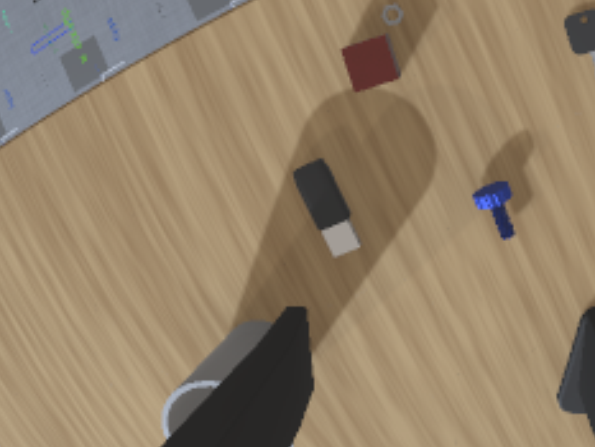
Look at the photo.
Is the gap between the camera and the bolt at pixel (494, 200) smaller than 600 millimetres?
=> Yes.
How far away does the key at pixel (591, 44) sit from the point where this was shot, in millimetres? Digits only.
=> 273
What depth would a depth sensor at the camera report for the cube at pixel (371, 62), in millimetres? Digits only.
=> 281
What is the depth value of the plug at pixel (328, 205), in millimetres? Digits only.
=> 318
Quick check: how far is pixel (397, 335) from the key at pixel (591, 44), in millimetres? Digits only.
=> 190
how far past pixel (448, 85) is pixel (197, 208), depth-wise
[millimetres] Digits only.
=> 51
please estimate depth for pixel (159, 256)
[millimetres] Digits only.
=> 364
